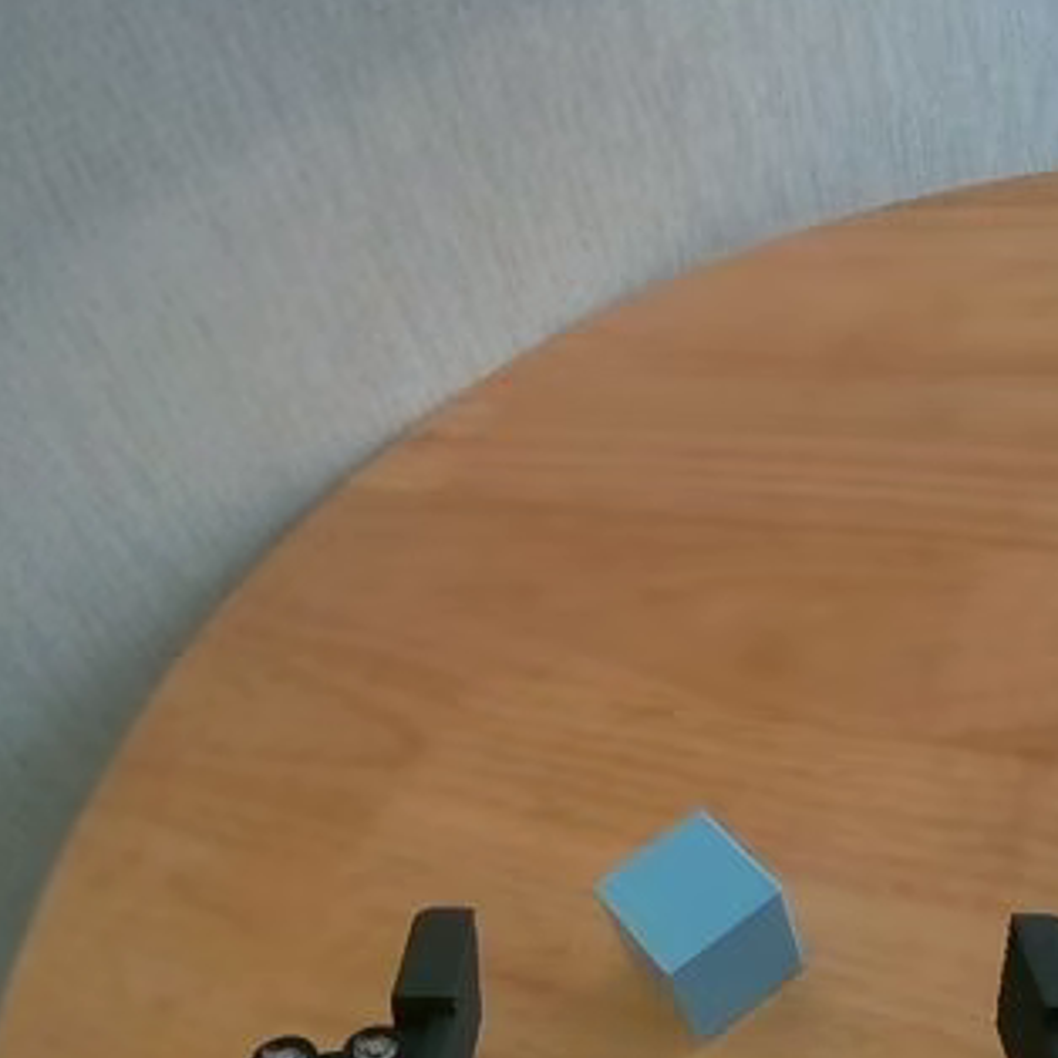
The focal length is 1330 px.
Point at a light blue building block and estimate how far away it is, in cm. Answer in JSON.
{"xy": [699, 908], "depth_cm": 27.8}
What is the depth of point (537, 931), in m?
0.322
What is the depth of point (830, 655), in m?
0.365
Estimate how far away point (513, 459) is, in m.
0.474
